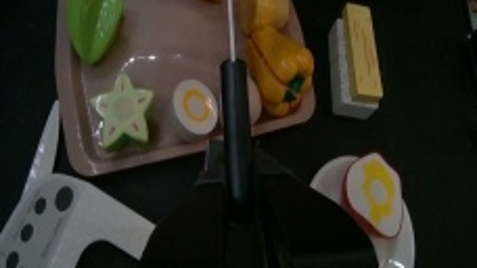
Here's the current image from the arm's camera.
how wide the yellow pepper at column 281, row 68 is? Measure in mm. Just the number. 45
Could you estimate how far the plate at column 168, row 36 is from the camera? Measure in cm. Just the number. 28.0
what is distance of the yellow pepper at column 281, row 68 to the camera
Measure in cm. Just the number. 24.4
